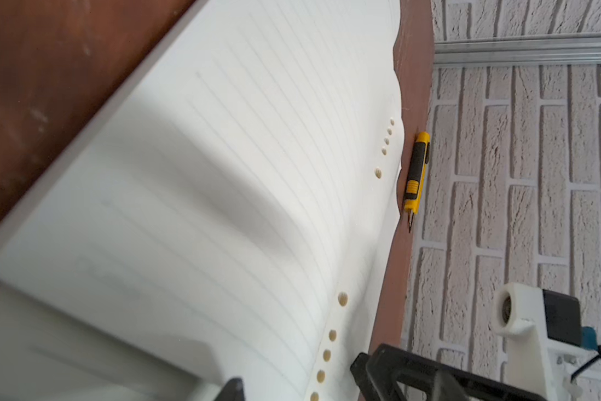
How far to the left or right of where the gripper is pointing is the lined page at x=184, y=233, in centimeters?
4.3 cm to the left.
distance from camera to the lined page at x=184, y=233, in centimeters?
Roughly 9.9 cm.
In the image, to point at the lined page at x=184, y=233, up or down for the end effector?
Up.
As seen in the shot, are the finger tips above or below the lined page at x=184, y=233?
Below.
